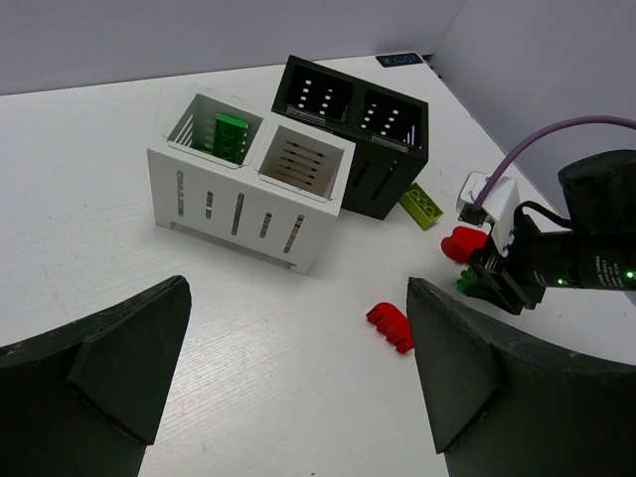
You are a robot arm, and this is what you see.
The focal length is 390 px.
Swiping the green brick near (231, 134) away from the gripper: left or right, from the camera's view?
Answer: Left.
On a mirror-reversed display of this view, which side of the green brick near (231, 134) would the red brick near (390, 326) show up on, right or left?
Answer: Left.
